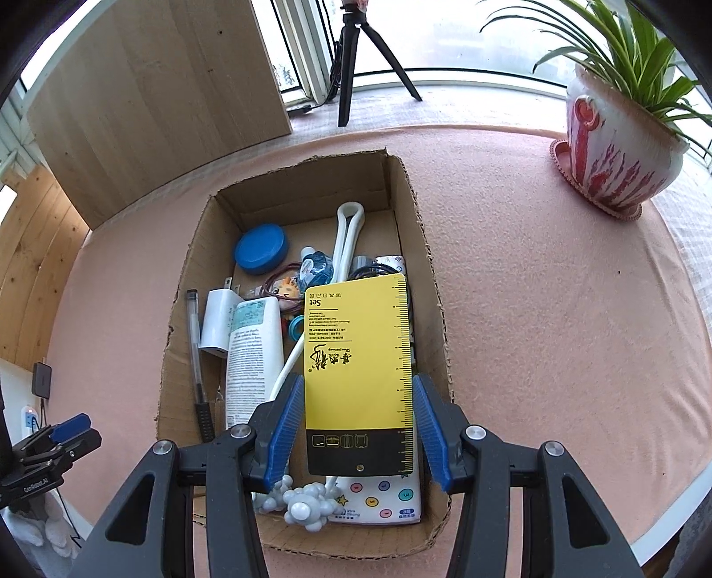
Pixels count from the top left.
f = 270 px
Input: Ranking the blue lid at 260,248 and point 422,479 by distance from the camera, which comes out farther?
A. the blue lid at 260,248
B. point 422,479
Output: A. the blue lid at 260,248
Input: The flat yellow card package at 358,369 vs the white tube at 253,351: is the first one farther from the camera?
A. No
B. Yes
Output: A. No
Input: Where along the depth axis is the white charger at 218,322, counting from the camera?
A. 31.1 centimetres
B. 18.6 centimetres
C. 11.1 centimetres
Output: B. 18.6 centimetres
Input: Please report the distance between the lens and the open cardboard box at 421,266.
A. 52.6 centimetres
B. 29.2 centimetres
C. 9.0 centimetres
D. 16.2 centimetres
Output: D. 16.2 centimetres
